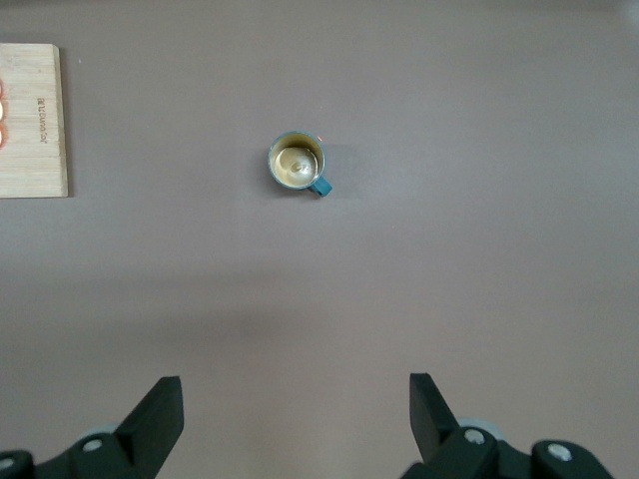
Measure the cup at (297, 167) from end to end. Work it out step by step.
Real size ≈ 9.9 cm
Edges: (289, 131), (303, 189)
Size in pixels = √((303 - 289)² + (189 - 131)²) = 60 px
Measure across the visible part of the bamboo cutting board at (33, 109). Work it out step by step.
Real size ≈ 24.0 cm
Edges: (33, 44), (33, 197)
Size in pixels = 197 - 44 = 153 px
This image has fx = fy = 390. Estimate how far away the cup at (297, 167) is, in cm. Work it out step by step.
Distance = focal length × real size / size in pixels = 390 × 9.9 / 60 = 64.3 cm
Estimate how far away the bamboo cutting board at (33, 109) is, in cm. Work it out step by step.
Distance = focal length × real size / size in pixels = 390 × 24.0 / 153 = 61.2 cm
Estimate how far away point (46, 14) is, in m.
0.615
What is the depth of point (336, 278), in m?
0.666
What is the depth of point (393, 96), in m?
0.649
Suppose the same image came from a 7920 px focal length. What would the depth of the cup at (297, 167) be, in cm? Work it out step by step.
Distance = focal length × real size / size in pixels = 7920 × 9.9 / 60 = 1306.8 cm
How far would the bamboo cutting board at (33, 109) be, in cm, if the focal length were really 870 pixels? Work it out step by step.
Distance = focal length × real size / size in pixels = 870 × 24.0 / 153 = 136.5 cm
